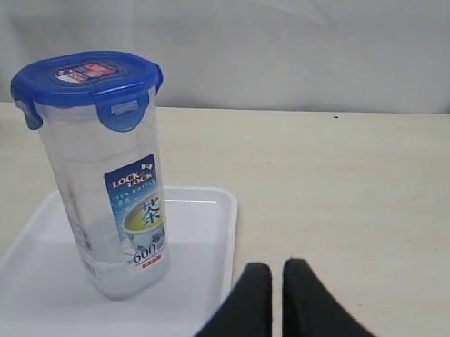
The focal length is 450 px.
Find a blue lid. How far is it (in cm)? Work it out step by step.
Pixel: (109, 80)
Opposite edges: (11, 89), (147, 91)
Span in pixels = √((147 - 11)² + (91 - 89)²) = 136 px
Actual span ≈ 7.9 cm
Distance = focal length × actual span / span in pixels = 450 × 7.9 / 136 = 26.1 cm
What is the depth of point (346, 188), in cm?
52.7
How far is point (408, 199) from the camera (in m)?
0.511
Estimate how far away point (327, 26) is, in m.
0.647
